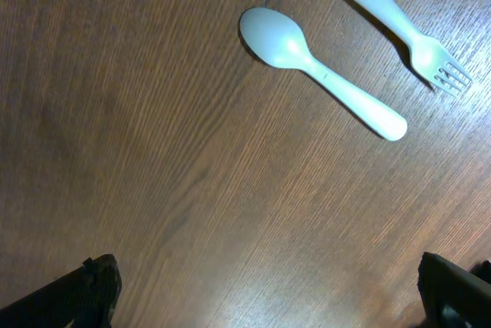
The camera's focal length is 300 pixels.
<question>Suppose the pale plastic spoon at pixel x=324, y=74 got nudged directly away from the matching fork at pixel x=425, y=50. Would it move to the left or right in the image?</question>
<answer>left</answer>
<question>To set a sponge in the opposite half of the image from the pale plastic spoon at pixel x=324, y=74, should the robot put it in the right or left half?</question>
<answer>left</answer>
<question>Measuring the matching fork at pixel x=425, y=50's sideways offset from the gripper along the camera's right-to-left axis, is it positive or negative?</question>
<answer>negative</answer>
